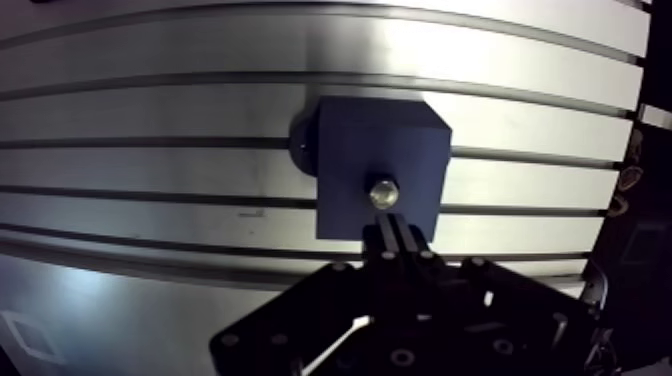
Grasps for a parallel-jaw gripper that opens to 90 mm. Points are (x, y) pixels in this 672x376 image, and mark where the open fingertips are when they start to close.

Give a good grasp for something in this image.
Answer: [[354, 88], [382, 211]]

